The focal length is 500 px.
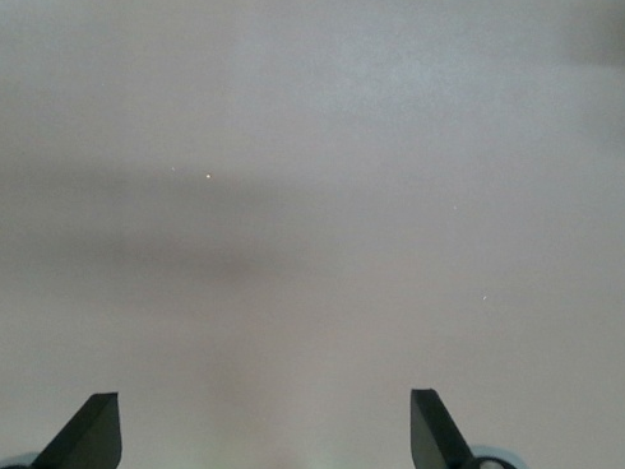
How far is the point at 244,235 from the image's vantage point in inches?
25.15

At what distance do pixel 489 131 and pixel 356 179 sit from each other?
172 mm

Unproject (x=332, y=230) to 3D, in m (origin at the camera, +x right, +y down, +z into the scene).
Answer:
(0.025, -0.006, 0.637)

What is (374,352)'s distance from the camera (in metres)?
0.68

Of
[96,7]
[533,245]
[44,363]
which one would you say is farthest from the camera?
[44,363]

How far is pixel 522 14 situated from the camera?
57.5 cm

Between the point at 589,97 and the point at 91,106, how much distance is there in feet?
2.00

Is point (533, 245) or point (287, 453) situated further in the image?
point (287, 453)

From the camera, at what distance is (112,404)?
0.14 metres

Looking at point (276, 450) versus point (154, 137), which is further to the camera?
point (276, 450)

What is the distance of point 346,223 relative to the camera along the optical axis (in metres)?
0.64

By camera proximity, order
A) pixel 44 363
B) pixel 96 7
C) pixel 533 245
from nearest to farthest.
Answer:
1. pixel 96 7
2. pixel 533 245
3. pixel 44 363

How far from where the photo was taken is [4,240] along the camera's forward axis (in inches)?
25.21

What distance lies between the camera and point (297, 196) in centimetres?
62.7

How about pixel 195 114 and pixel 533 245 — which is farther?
pixel 533 245

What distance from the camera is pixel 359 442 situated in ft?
2.34

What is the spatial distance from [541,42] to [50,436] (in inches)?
33.36

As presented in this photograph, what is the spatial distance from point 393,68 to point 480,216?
215 mm

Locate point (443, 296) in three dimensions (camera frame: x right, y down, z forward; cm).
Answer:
(17.2, 8.1, 65.8)

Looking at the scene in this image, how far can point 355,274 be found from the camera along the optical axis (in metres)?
0.65

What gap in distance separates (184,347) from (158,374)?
0.185 feet

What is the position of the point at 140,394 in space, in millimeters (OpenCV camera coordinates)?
(-243, 226, 695)

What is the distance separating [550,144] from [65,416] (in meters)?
0.75
